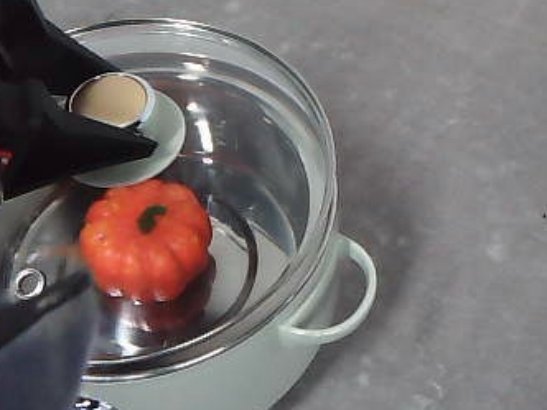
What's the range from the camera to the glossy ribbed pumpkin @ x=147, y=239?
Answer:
~471 millimetres
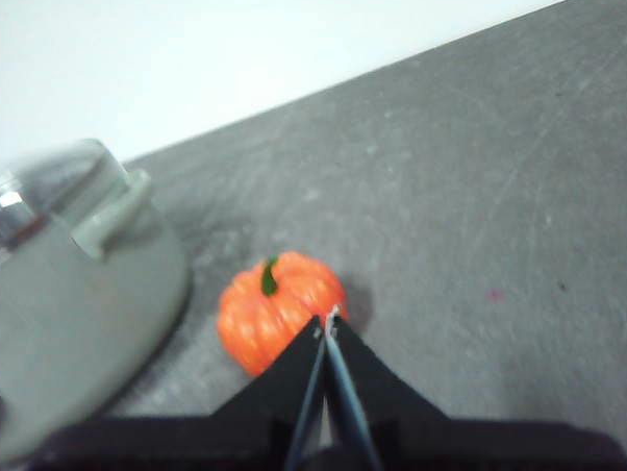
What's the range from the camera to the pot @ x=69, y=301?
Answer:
~301 millimetres
